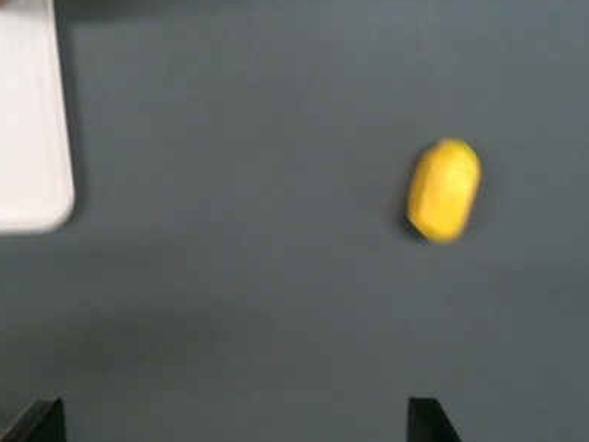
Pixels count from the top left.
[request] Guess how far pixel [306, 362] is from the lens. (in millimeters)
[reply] 533
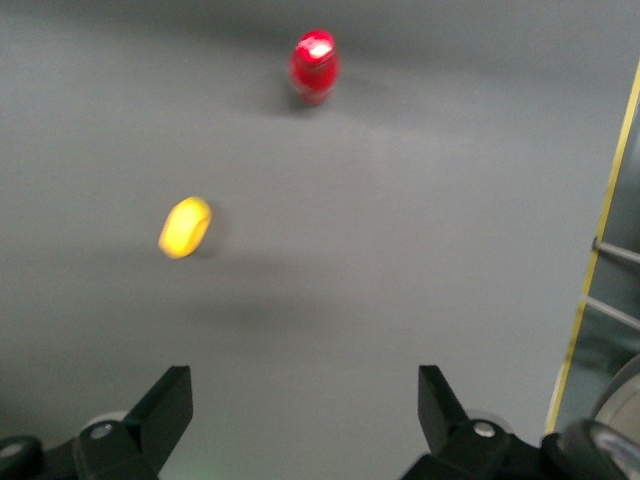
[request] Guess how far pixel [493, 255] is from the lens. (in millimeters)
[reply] 573
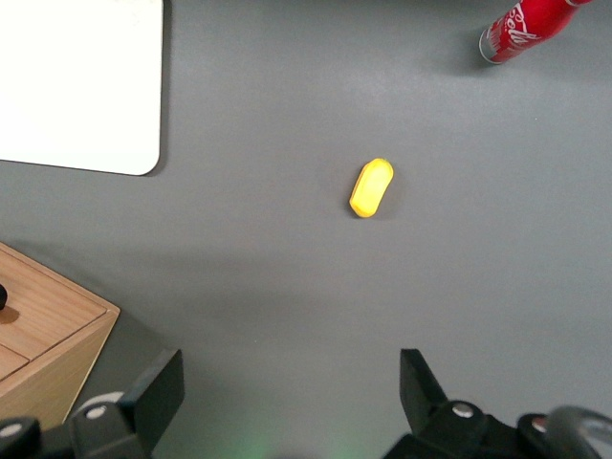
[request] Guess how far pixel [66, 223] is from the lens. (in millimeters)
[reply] 554
